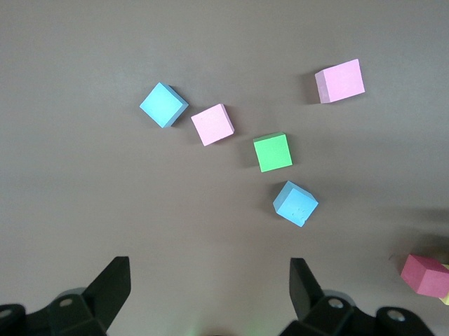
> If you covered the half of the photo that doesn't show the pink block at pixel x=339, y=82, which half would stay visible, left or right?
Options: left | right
right
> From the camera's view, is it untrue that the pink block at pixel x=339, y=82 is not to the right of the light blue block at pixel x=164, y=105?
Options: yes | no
yes
